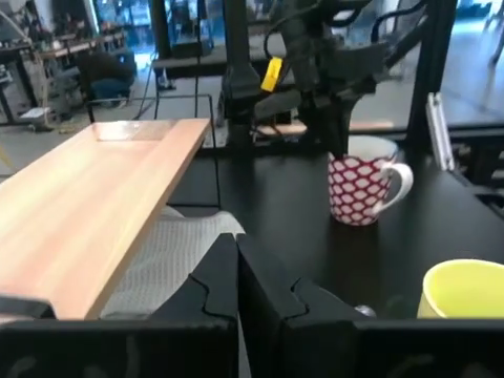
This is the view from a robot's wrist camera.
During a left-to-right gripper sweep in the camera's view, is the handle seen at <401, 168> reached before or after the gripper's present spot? after
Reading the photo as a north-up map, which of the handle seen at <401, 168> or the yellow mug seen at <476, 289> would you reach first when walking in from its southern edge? the yellow mug
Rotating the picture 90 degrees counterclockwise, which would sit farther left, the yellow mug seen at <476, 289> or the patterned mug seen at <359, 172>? the patterned mug
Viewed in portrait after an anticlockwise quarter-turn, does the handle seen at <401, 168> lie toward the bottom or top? top
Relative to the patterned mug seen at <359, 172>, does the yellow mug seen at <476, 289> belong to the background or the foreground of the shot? the foreground
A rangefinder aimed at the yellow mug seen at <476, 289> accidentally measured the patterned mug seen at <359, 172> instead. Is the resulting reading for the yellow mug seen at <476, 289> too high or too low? too high
